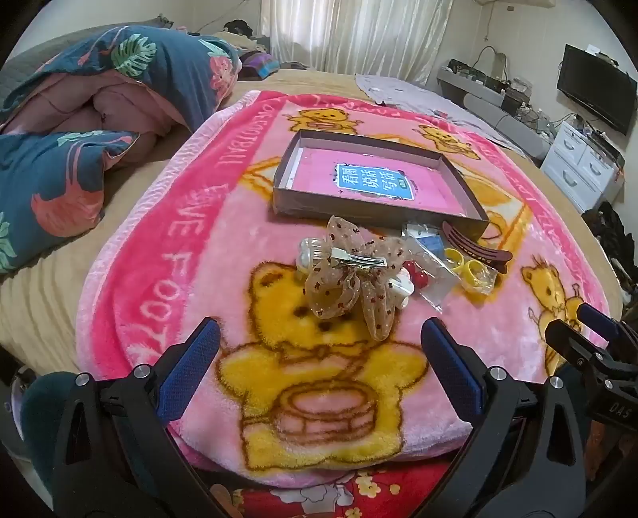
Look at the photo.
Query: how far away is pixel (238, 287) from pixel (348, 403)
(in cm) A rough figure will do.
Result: 15 cm
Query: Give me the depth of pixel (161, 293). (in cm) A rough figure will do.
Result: 22 cm
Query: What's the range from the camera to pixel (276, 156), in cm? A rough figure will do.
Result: 42 cm
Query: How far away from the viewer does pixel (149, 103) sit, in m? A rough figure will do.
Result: 0.35 m
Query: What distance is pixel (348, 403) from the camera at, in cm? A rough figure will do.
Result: 17 cm
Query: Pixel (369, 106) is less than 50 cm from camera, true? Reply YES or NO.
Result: NO
